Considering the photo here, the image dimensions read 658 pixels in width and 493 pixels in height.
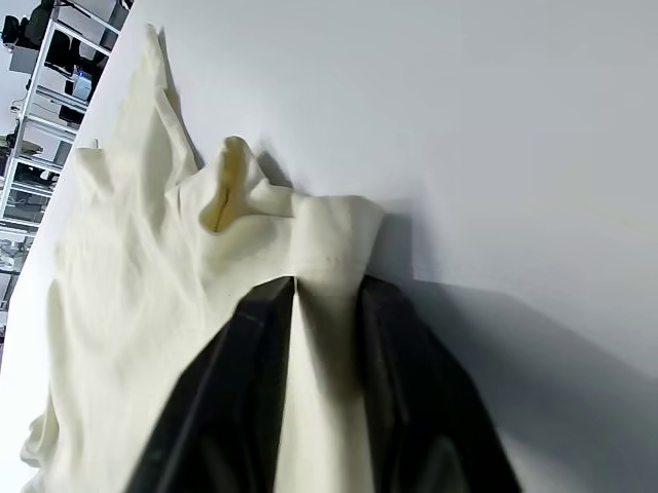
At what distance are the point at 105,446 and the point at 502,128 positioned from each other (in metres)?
0.30

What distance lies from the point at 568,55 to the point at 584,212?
1.40 inches

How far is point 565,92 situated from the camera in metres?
0.07

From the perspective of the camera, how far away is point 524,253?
0.233 feet

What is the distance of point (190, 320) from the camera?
16.5 centimetres

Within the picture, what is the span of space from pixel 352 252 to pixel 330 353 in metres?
0.03

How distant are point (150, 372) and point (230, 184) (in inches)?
5.30

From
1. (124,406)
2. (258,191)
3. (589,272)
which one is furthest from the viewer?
(124,406)

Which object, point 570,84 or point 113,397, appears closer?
point 570,84

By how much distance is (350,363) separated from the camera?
0.09m

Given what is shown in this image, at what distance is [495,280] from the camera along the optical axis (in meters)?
0.07

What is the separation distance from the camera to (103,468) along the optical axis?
0.730 ft

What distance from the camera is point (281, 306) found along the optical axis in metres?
0.08

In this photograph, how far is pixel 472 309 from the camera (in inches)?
3.04

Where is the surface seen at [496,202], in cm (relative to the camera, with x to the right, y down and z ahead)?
(4.0, -1.5, 7.6)

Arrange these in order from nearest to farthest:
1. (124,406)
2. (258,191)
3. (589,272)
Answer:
(589,272) → (258,191) → (124,406)

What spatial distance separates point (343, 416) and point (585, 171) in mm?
82

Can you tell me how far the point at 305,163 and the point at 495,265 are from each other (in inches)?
2.98

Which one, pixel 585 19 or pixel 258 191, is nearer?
pixel 585 19

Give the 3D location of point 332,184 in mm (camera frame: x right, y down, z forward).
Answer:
(1, -27, 107)

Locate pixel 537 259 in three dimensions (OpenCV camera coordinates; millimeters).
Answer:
(46, -1, 69)

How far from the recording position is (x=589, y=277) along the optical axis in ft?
0.21
